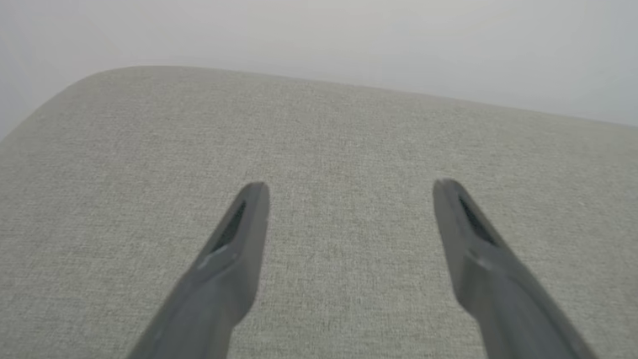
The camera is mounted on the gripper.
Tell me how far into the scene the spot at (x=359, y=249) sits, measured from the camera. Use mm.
259
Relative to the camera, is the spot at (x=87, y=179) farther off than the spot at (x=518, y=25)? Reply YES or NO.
NO
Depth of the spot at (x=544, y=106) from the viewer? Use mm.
626
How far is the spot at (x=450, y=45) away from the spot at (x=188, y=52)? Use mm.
387
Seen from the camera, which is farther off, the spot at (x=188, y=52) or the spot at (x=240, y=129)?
spot at (x=188, y=52)
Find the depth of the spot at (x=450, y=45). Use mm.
572
